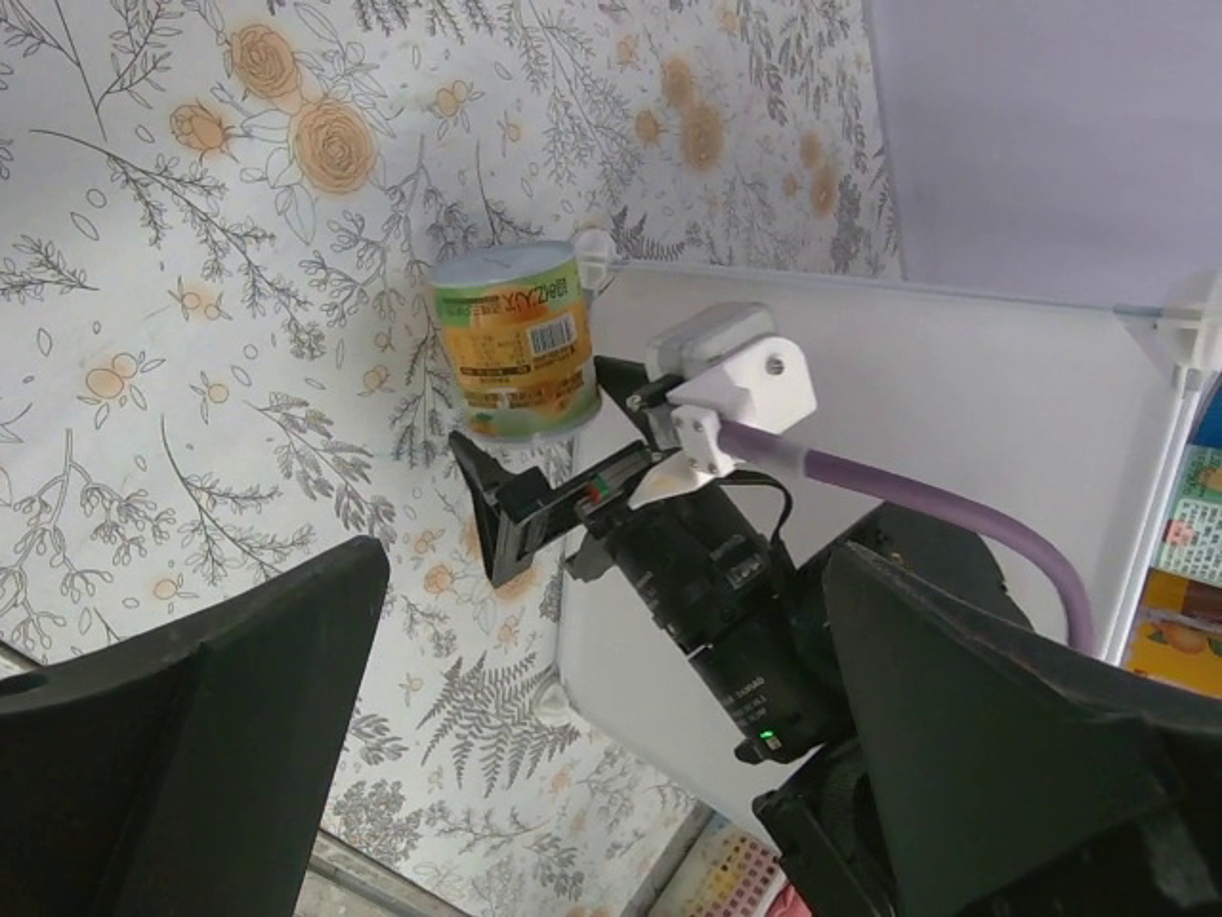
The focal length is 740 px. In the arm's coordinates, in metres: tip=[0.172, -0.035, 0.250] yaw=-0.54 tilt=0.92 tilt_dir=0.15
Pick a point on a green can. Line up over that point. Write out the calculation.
Green can: at (510, 304)
Spot straight below the gripper: (192, 374)
Gap right in the picture ≈ 0.118 m
Gap up in the picture ≈ 0.024 m
Picture right, in the arm's axes = (cos(yaw), sin(yaw)) = (cos(-0.54), sin(-0.54)) = (0.858, -0.514)
Picture up, in the arm's axes = (-sin(yaw), cos(yaw)) = (0.514, 0.858)
Move = gap right × picture right + gap up × picture up = 0.118 × (0.858, -0.514) + 0.024 × (0.514, 0.858) = (0.114, -0.040) m
Target = tip + move = (0.172, -0.035) + (0.114, -0.040) = (0.286, -0.075) m
Distance to move = √(0.114² + (-0.040)²) = 0.121 m
Lined up already (within 0.02 m)? 0.121 ≥ 0.02, so no
